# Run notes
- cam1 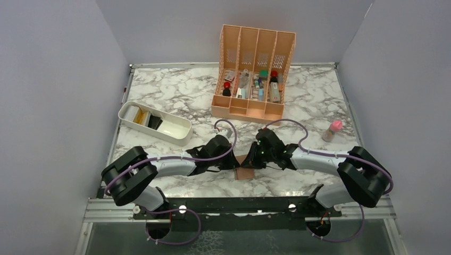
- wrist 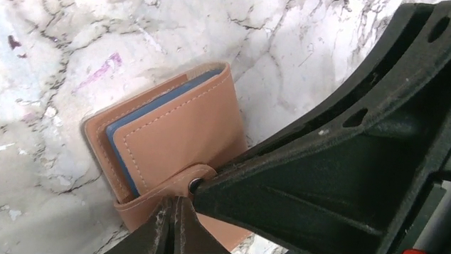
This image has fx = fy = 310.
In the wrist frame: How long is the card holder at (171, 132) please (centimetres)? Best guess, 7.5 centimetres.
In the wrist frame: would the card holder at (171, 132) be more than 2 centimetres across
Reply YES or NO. YES
